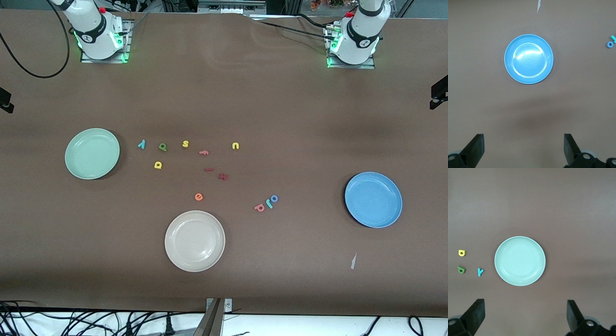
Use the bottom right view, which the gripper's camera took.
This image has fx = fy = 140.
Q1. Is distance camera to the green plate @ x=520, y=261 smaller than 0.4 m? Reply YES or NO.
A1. NO

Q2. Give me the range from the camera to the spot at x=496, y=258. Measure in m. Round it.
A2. 0.55

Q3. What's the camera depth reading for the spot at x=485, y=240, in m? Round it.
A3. 0.56

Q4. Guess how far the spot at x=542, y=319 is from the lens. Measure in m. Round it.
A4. 0.61

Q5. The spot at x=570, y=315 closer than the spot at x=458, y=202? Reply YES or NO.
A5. YES

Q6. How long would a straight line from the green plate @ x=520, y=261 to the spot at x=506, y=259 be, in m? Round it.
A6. 0.05

